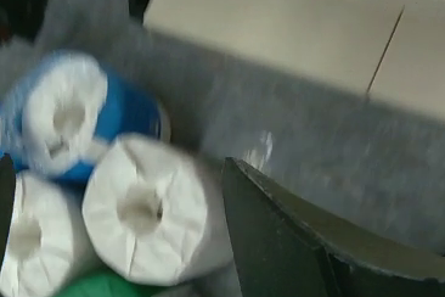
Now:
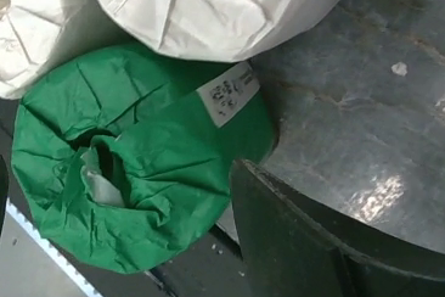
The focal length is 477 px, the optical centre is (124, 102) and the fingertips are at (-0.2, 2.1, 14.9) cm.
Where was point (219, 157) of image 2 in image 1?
out of view
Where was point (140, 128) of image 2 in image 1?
out of view
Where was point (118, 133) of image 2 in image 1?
out of view
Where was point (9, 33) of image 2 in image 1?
[38, 265]
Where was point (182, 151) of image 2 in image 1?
out of view
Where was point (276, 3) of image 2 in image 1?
[187, 252]
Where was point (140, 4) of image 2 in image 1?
[118, 249]
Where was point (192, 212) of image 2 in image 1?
out of view
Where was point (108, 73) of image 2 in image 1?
[99, 291]
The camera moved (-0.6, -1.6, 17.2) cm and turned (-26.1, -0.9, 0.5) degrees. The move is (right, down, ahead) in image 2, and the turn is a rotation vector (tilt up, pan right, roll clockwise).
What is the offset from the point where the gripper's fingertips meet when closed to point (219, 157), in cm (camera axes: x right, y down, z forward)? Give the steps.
In image 1: out of view, so can't triangulate
Depth by eye ≈ 20.2 cm
Right of the camera = (x - centre x) · depth / focal length = (219 - 124) · 20.2 / 477 = 4.0 cm
Down from the camera = (y - centre y) · depth / focal length = (157 - 102) · 20.2 / 477 = 2.3 cm
Offset = (right, down, depth) - fingertips = (4.0, 2.3, 20.2) - (-0.2, 2.1, 14.9) = (4.2, 0.2, 5.3) cm
If I closed now, would that point be between the fingertips? no
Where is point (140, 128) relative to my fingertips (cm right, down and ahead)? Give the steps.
In image 1: out of view, so can't triangulate
Depth by eye ≈ 19.8 cm
Right of the camera = (x - centre x) · depth / focal length = (140 - 124) · 19.8 / 477 = 0.7 cm
Down from the camera = (y - centre y) · depth / focal length = (128 - 102) · 19.8 / 477 = 1.1 cm
Offset = (right, down, depth) - fingertips = (0.7, 1.1, 19.8) - (-0.2, 2.1, 14.9) = (0.9, -1.0, 4.9) cm
If I closed now, would that point be between the fingertips? no
